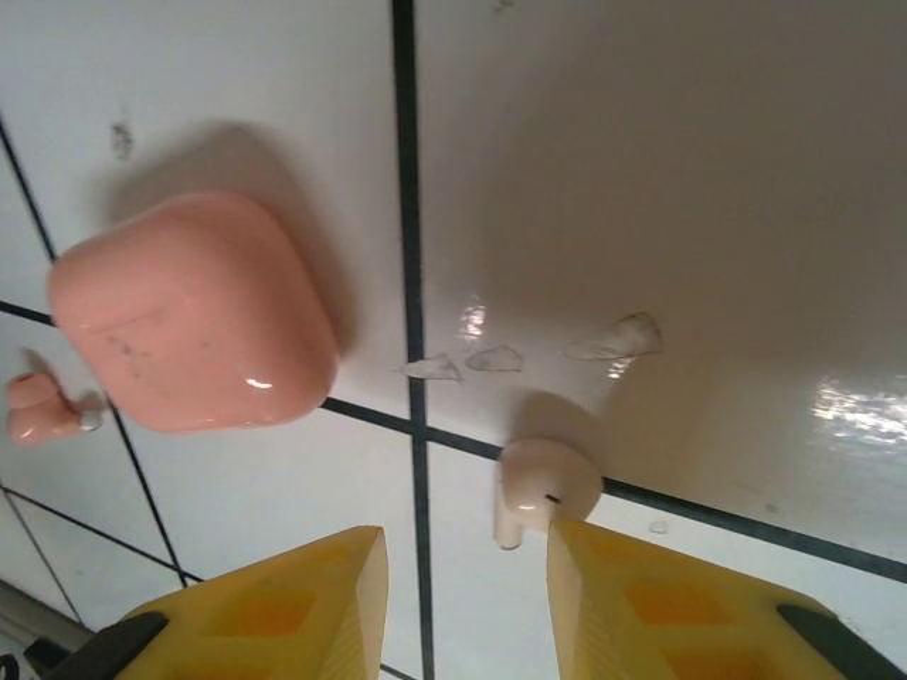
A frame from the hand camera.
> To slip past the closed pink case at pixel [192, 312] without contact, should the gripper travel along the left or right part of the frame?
right
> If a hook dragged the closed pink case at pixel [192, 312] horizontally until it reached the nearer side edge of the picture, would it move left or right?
left
